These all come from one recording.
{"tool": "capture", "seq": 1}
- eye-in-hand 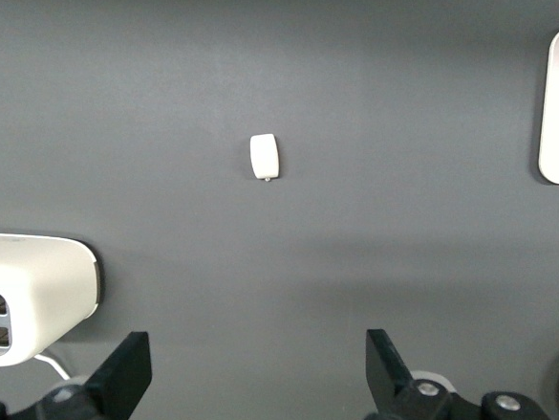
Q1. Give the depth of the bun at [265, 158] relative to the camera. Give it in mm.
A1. 533

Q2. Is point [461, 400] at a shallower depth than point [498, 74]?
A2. yes

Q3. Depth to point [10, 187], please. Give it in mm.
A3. 582

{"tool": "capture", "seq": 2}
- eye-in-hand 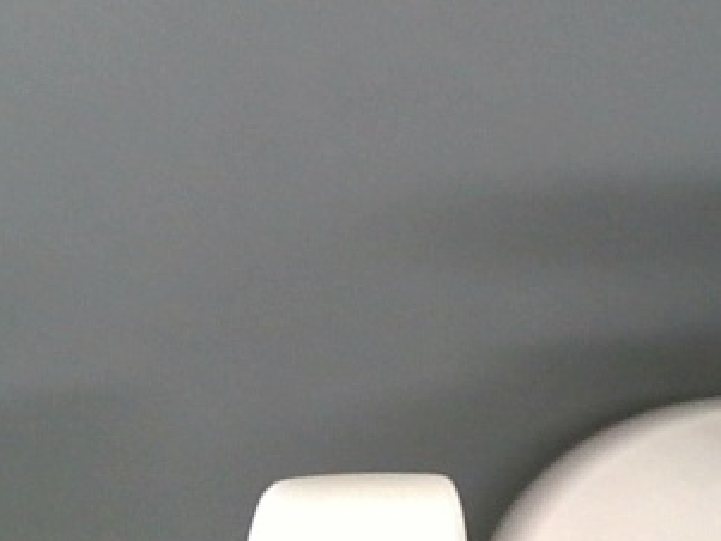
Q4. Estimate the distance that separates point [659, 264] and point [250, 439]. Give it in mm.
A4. 179

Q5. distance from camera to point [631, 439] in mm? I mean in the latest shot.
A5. 376

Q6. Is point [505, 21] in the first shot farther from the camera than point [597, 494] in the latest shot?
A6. yes

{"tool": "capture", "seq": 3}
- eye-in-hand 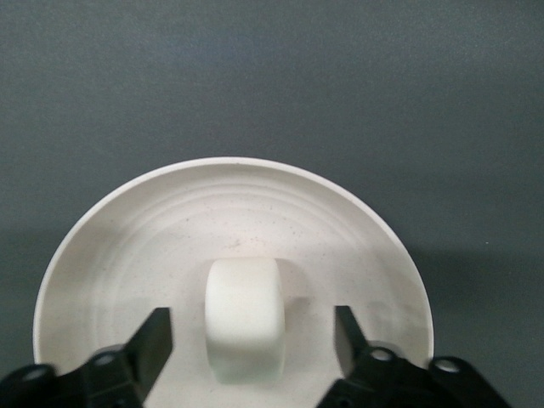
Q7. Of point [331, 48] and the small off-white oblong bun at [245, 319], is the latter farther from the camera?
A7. no

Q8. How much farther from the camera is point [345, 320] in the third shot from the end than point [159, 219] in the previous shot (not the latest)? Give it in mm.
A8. 239

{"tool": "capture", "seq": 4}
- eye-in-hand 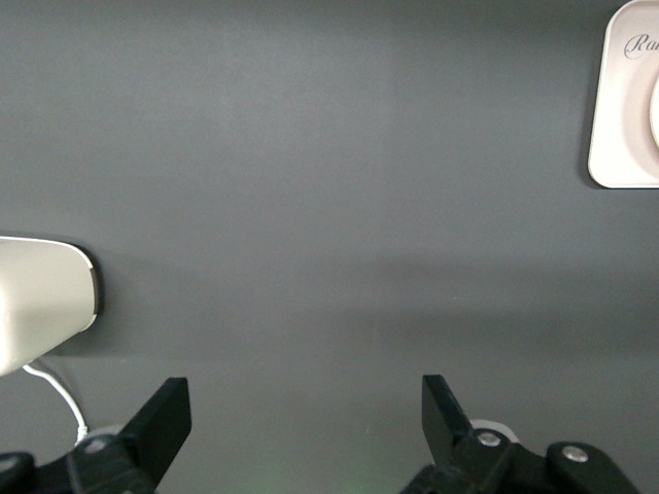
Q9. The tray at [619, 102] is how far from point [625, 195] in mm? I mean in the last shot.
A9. 120

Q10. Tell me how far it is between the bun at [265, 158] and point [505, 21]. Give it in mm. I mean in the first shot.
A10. 389

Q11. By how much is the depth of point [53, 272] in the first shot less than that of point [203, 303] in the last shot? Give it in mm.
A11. 92

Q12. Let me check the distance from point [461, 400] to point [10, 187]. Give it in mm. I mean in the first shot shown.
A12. 679

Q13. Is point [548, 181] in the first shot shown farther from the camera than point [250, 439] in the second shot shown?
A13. yes

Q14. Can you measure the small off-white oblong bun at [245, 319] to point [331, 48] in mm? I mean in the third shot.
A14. 140

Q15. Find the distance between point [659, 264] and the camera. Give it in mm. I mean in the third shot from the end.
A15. 362

